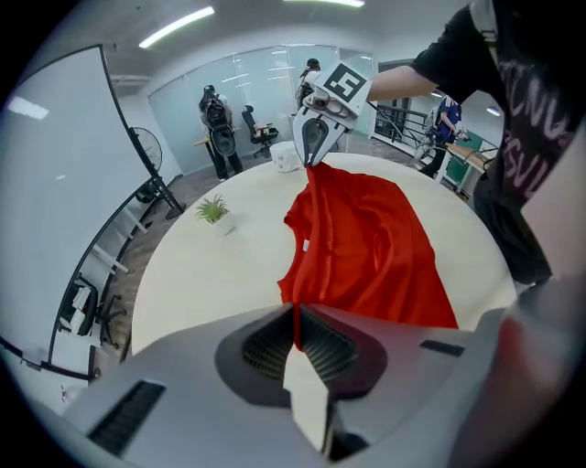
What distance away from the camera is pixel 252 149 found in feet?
9.97

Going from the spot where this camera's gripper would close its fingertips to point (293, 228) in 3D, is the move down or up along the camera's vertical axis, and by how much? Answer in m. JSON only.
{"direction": "up", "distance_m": 0.067}

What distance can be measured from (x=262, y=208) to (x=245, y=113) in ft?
10.17

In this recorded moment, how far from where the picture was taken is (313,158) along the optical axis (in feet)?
0.79

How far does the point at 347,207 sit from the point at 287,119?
355.3 cm

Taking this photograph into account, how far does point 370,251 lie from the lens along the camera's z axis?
21.0 cm

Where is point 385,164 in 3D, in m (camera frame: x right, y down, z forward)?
(0.355, -0.275, 0.440)

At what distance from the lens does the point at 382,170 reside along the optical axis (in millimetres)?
413

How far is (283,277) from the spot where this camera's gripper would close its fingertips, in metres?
0.11

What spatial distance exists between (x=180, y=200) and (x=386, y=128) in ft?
17.16

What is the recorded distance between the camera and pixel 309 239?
24.8cm

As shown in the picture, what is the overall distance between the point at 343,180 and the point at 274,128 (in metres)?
3.41

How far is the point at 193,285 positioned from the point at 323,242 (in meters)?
0.26

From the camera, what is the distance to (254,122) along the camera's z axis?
2.40m

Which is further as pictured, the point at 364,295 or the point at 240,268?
the point at 240,268

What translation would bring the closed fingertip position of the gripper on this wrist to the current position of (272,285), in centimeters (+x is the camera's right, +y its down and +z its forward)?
(-4.1, 2.7, 10.4)

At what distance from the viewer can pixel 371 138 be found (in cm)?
318.0

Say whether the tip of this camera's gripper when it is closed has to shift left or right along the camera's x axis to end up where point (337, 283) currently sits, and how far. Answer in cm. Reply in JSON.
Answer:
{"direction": "right", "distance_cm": 5.5}

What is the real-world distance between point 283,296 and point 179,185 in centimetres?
391.5

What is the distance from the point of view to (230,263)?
0.824 feet

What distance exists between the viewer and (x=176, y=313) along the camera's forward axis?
19.4cm

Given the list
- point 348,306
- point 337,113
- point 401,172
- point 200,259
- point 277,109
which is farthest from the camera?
point 277,109

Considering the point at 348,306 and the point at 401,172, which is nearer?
the point at 348,306

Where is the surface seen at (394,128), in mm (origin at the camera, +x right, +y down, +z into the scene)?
(2649, -2827, 2570)

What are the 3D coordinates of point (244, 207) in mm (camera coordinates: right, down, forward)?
(-135, -80, 363)

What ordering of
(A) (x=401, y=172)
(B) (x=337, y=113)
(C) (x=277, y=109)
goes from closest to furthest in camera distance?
(B) (x=337, y=113), (A) (x=401, y=172), (C) (x=277, y=109)
